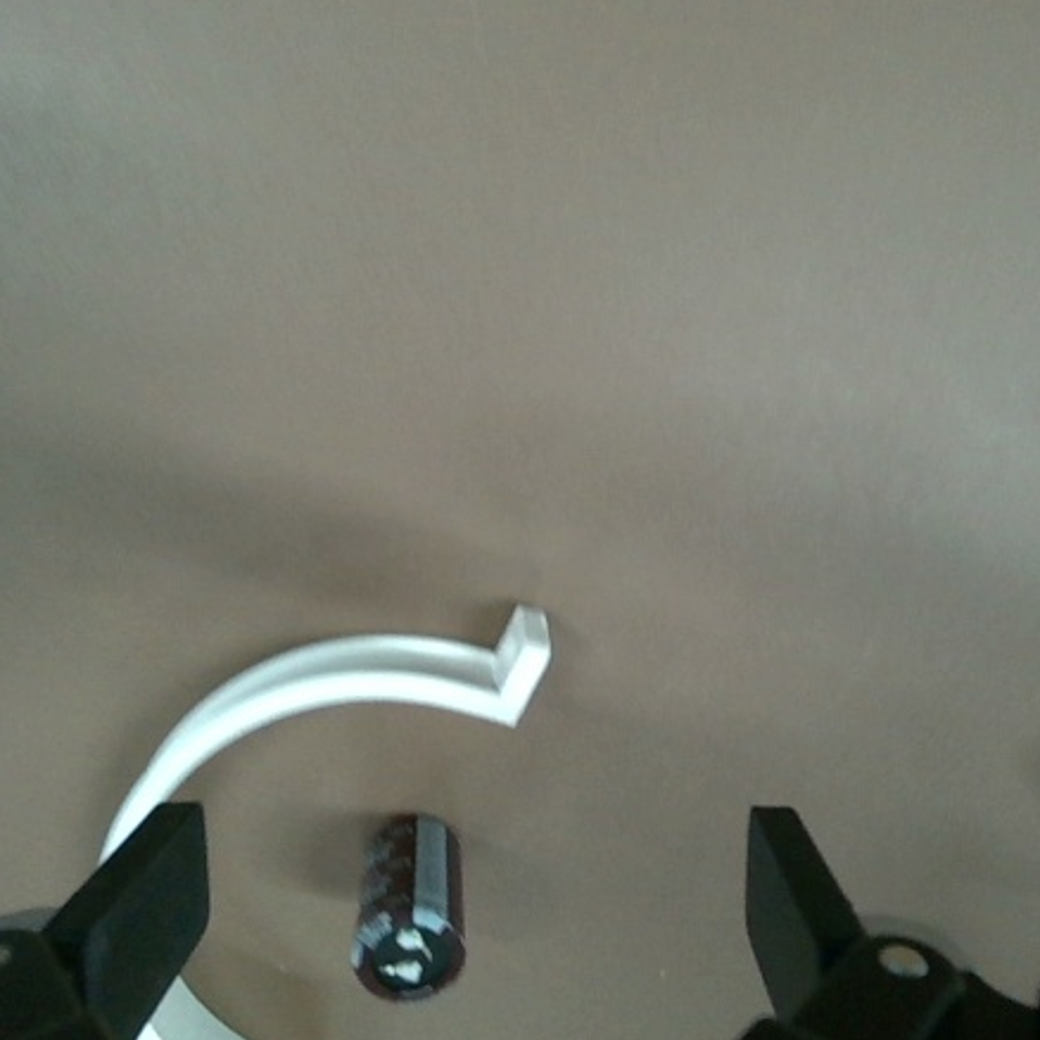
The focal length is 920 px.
What width must the gripper clear to close on the capacitor located at (411, 905)?
a. 2.7 cm
b. 0.6 cm
c. 0.3 cm
d. 1.2 cm
-> a
Quick one: depth of the capacitor located at (411, 905)?
a. 39.1 cm
b. 23.7 cm
-> b
Give me a length estimate for the capacitor located at (411, 905).
a. 5.0 cm
b. 1.7 cm
c. 3.5 cm
d. 2.4 cm
-> a
